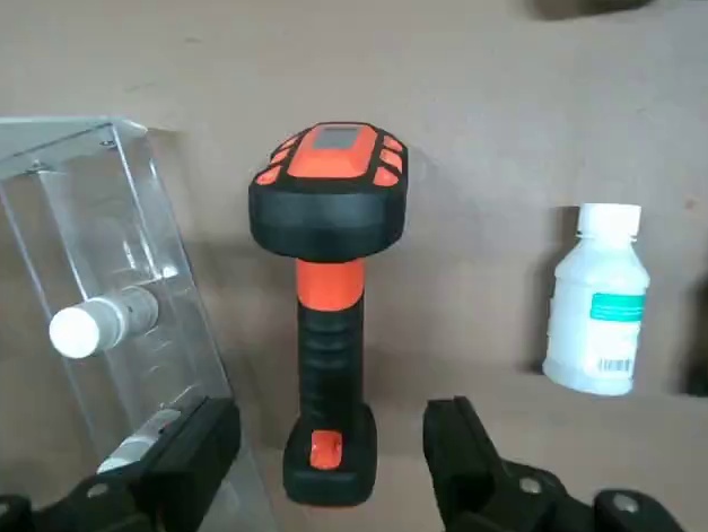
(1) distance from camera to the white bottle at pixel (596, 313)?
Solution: 221 mm from the camera.
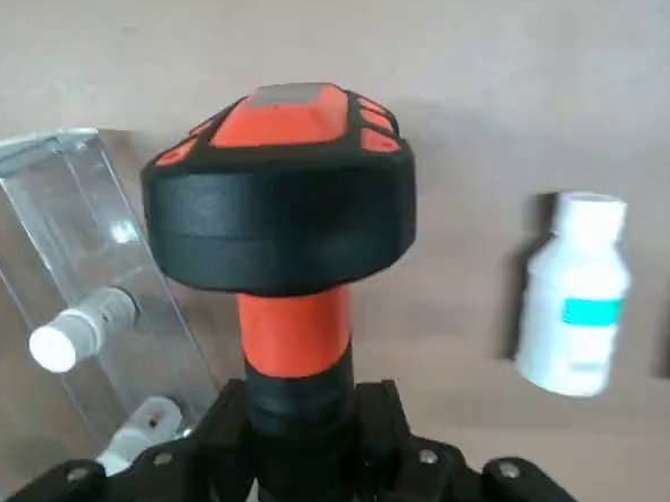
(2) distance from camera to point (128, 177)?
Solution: 264 mm from the camera.
